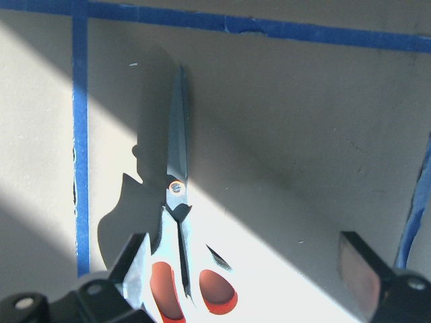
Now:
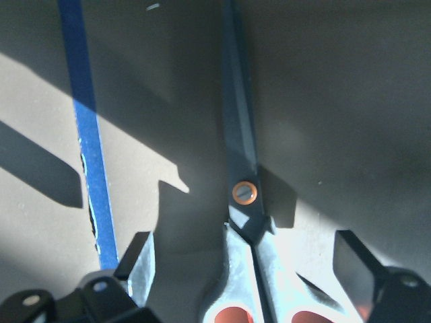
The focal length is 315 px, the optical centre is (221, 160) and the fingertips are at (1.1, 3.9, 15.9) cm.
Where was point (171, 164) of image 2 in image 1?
[133, 163]
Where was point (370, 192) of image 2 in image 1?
[257, 198]
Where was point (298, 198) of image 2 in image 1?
[212, 196]
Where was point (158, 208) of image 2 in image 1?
[121, 191]
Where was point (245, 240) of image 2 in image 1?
[174, 218]
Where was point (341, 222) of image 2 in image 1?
[238, 215]
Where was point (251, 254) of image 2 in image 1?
[177, 228]
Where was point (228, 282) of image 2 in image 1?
[160, 245]
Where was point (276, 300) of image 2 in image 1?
[189, 260]
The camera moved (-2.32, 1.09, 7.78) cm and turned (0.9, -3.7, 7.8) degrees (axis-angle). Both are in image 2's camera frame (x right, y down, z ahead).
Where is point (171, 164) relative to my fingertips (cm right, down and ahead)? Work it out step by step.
In image 1: (133, 163)
Lens distortion: small
Without the rotation = (133, 163) rotated by (-0.9, 3.7, -7.8) degrees = (156, 178)
Shift in x = 156 - 171 = -15 px
Pixels from centre = 156 - 221 = -65 px
Depth = (focal length × move right - pixels from centre × move ahead) / shift = (315 × (-2.32) - (-65) × 7.78) / (-15) = (-730.8 - (-505.7)) / (-15) = -225.1 / (-15) = 15.0 cm
Right of the camera = (x - centre x) × depth / focal length = (171 - 221) × 15.0 / 315 = -2.4 cm
Down from the camera = (y - centre y) × depth / focal length = (164 - 160) × 15.0 / 315 = 0.2 cm
From the fingertips = (right, down, depth) - fingertips = (-2.4, 0.2, 15.0) - (1.1, 3.9, 15.9) = (-3.5, -3.7, -0.9) cm
Would closing now pinch that exact spot? no
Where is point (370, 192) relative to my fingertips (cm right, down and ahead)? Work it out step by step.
In image 1: (257, 198)
Lens distortion: small
Without the rotation = (257, 198) rotated by (-0.9, 3.7, -7.8) degrees = (283, 197)
Shift in x = 283 - 370 = -87 px
Pixels from centre = 283 - 221 = 62 px
Depth = (focal length × move right - pixels from centre × move ahead) / shift = (315 × (-2.32) - 62 × 7.78) / (-87) = (-730.8 - 482.36) / (-87) = -1213.16 / (-87) = 13.9 cm
Right of the camera = (x - centre x) × depth / focal length = (370 - 221) × 13.9 / 315 = 6.6 cm
Down from the camera = (y - centre y) × depth / focal length = (192 - 160) × 13.9 / 315 = 1.4 cm
From the fingertips = (right, down, depth) - fingertips = (6.6, 1.4, 13.9) - (1.1, 3.9, 15.9) = (5.5, -2.5, -2.0) cm
Would closing now pinch that exact spot? no
